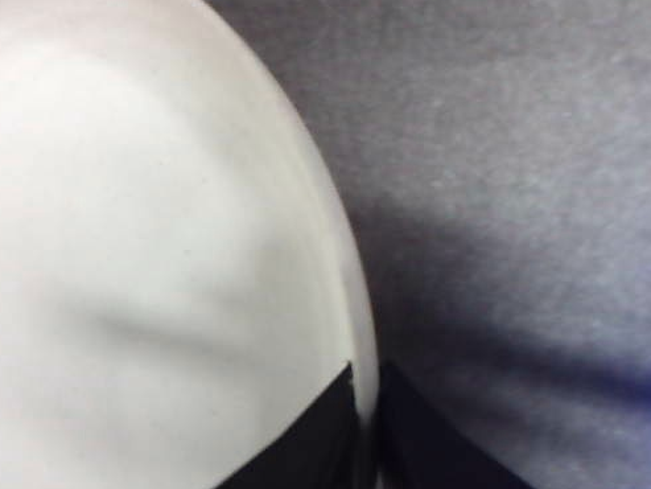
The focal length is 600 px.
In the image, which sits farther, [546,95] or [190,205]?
[190,205]

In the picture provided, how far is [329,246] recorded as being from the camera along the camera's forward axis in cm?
13.5

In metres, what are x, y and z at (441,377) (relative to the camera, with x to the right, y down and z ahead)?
(0.030, 0.034, 0.151)

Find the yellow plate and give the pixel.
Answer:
(111,247)

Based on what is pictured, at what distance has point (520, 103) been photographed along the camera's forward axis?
0.467 feet

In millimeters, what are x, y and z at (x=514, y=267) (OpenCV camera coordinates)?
(46, 6, 144)

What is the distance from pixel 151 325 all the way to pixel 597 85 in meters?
0.136

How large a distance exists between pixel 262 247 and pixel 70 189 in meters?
0.066

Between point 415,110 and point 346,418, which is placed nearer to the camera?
point 346,418

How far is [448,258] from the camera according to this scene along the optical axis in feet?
0.491

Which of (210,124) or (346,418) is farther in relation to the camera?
(210,124)

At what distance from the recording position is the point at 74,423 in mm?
192

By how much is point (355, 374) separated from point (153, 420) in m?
0.087

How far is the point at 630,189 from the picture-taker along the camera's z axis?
0.437 feet

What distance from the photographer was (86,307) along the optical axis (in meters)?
0.188

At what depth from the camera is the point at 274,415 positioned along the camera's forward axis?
0.161 metres

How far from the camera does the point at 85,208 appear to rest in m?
0.185

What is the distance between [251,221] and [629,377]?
101mm
